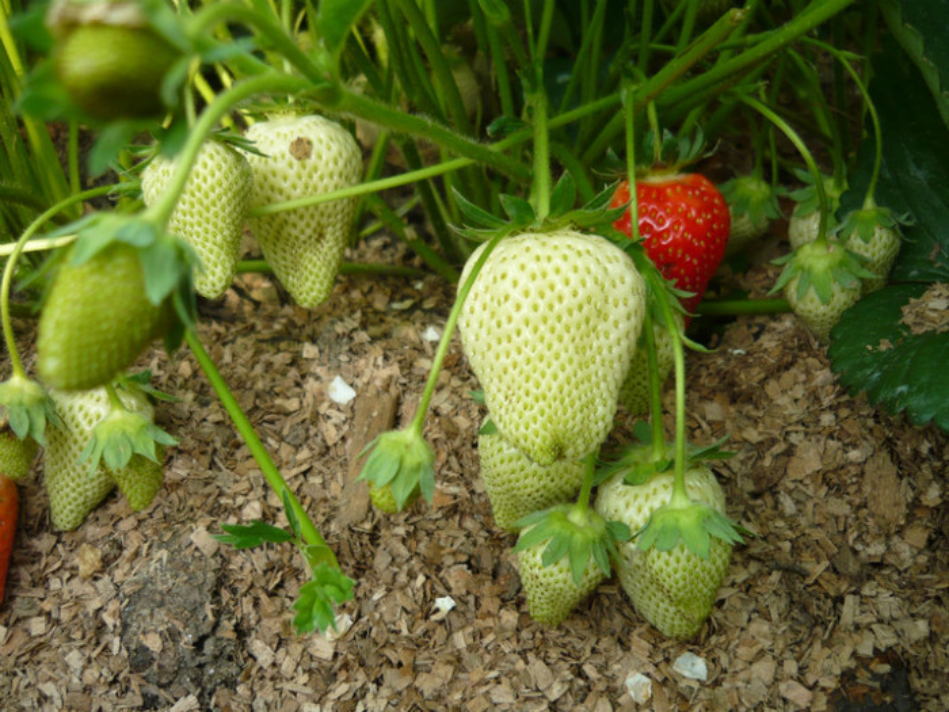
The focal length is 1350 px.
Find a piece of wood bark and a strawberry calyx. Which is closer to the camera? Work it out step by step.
Piece of wood bark: pixel (362, 436), depth ≈ 34.1 cm
Strawberry calyx: pixel (572, 537), depth ≈ 27.9 cm
Comparison: 27.9 < 34.1
Answer: strawberry calyx
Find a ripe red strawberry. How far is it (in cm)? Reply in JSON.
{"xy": [679, 228], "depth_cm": 31.2}
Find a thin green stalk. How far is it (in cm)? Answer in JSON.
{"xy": [255, 444], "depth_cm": 30.1}
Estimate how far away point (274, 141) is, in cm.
28.7
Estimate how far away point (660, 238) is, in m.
0.313
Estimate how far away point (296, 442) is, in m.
0.344
